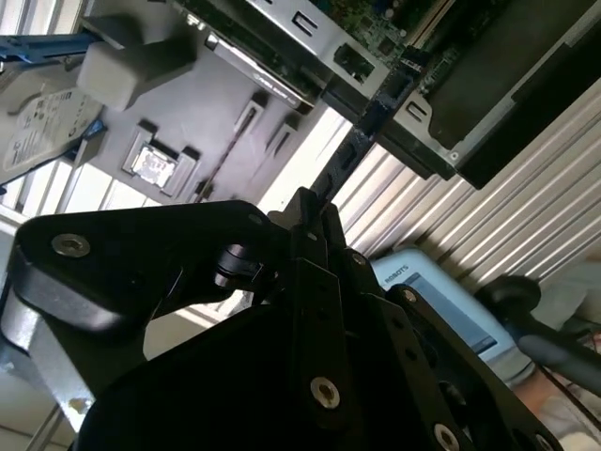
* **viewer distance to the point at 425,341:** 0.103 metres
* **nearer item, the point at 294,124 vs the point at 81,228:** The point at 81,228
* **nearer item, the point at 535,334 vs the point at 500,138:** The point at 500,138
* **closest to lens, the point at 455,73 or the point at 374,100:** The point at 374,100
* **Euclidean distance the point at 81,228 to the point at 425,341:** 0.090 metres
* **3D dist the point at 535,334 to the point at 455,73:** 0.298 metres
